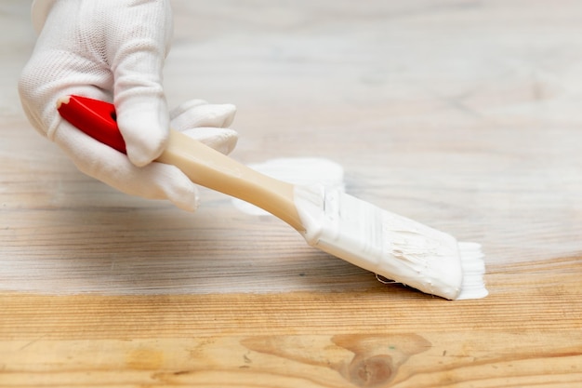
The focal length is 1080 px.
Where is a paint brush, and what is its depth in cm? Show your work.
Pixel: (313, 211)
Endpoints: (60, 103), (484, 289)
Span in the image = sqrt((484 - 60)**2 + (289 - 103)**2) = 463 px
Actual span ~ 21.9 cm
Distance from the camera = focal length * actual span / span in the image = 1080 * 21.9 / 463 = 51.1 cm
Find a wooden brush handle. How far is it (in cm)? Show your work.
Pixel: (190, 159)
Endpoints: (59, 101), (303, 228)
Span in the image = sqrt((303 - 59)**2 + (228 - 101)**2) = 275 px
Actual span ~ 12.5 cm
Distance from the camera = focal length * actual span / span in the image = 1080 * 12.5 / 275 = 49.1 cm
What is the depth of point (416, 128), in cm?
63.8
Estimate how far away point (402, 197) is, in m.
0.587
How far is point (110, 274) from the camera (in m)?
0.525
